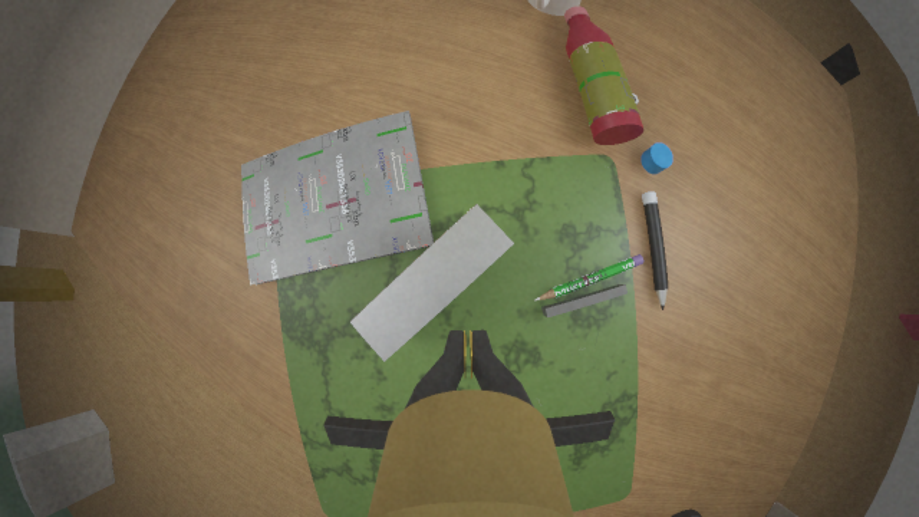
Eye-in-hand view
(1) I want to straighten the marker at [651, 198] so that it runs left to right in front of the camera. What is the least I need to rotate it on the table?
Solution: about 84 deg
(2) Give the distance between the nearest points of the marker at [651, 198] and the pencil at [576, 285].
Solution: about 1.2 cm
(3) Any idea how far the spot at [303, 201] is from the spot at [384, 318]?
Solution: about 18.4 cm
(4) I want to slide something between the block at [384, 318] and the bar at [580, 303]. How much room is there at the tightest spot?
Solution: about 6.6 cm
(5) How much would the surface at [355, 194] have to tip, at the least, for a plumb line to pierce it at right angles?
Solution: about 0 deg
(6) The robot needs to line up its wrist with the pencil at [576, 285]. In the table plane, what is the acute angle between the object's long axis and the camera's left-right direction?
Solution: about 19 deg
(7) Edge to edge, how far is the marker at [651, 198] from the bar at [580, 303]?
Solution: about 4.1 cm
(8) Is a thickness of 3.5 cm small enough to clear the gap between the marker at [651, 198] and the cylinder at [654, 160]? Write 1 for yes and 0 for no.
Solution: 0
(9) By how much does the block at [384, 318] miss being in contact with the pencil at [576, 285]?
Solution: about 5.5 cm
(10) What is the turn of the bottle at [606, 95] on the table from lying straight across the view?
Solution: about 82 deg
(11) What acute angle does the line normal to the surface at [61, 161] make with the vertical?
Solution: about 90 deg
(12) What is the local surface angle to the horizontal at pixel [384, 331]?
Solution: about 0 deg
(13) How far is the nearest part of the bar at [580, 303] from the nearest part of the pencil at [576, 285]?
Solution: about 0.5 cm
